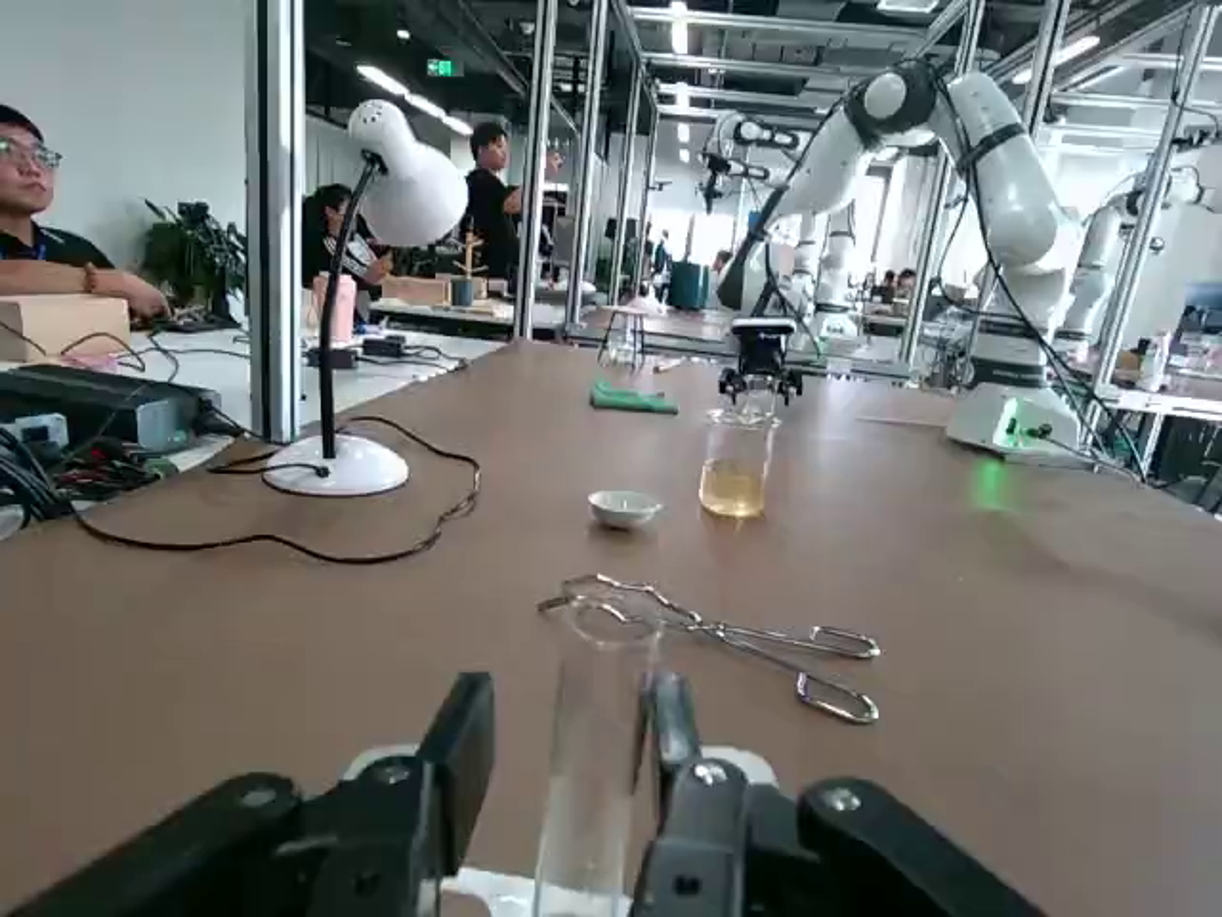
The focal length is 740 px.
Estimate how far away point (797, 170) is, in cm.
134.8
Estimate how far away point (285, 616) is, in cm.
47.4
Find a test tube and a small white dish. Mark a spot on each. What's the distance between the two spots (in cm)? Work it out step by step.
Test tube: pixel (608, 650), depth ~ 13.4 cm
Small white dish: pixel (625, 511), depth ~ 67.6 cm
Gap across the image ~ 1.2 cm
Depth gap = 67.6 - 13.4 = 54.2 cm
Total distance = sqrt(gap across the image**2 + depth gap**2) = sqrt(1.2**2 + 54.2**2) = 54.2 cm
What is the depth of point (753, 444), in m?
0.748
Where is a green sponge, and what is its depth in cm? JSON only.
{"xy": [617, 400], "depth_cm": 125.6}
